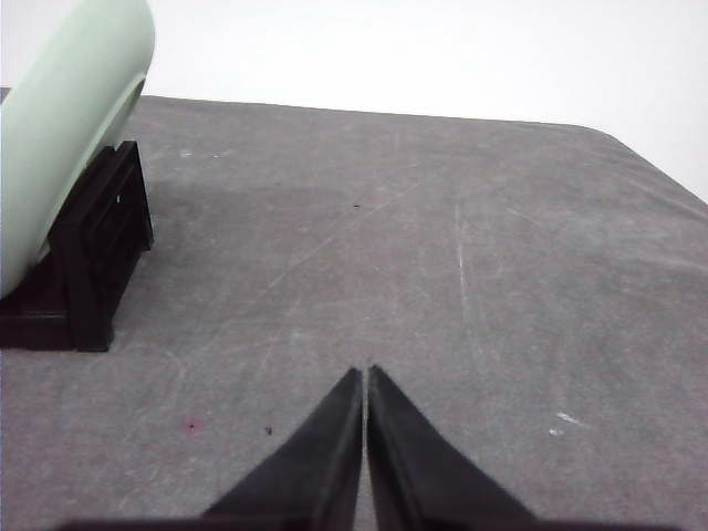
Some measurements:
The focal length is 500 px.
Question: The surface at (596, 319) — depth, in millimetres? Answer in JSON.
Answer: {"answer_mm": 342}

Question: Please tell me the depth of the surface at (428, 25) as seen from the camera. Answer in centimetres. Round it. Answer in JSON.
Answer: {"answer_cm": 64}

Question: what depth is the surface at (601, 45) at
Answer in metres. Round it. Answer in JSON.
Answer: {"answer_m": 0.65}

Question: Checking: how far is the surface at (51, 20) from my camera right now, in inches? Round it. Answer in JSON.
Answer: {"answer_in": 24}

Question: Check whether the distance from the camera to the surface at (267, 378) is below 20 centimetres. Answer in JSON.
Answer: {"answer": false}

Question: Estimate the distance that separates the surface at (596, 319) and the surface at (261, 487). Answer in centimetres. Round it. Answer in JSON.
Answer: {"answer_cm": 33}

